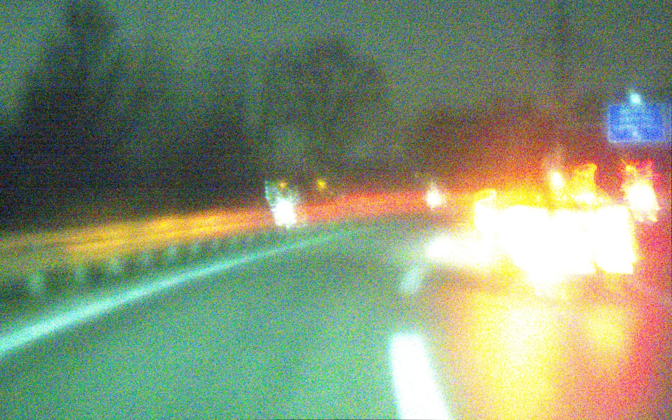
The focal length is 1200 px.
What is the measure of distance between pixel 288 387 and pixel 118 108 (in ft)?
111

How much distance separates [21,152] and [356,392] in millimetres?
22865

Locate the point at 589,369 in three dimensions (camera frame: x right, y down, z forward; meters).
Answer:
(2.26, 1.44, 10.61)

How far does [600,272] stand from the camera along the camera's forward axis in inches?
646

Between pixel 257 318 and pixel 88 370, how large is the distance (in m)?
4.30

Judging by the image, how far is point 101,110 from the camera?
1433 inches

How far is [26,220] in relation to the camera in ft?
97.2

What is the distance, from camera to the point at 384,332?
13304 mm

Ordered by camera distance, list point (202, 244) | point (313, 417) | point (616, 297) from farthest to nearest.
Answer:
point (202, 244) → point (616, 297) → point (313, 417)

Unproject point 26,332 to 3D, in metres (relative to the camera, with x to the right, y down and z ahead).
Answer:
(-3.24, 1.32, 12.62)

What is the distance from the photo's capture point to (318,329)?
43.9 ft

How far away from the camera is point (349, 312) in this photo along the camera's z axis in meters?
15.6

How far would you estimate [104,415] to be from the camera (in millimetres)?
8175

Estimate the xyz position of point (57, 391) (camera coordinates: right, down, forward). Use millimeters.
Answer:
(-2054, 1377, 8926)

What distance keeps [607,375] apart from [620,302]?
6248mm

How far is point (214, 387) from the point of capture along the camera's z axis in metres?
9.19

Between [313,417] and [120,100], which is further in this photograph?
[120,100]

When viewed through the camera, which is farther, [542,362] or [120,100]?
[120,100]

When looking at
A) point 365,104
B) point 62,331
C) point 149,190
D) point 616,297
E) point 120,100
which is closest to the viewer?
point 62,331

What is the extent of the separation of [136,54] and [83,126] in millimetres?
5641

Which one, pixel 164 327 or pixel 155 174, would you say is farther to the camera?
pixel 155 174

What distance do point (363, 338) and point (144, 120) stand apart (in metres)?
28.9

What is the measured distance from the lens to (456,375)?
1034 cm
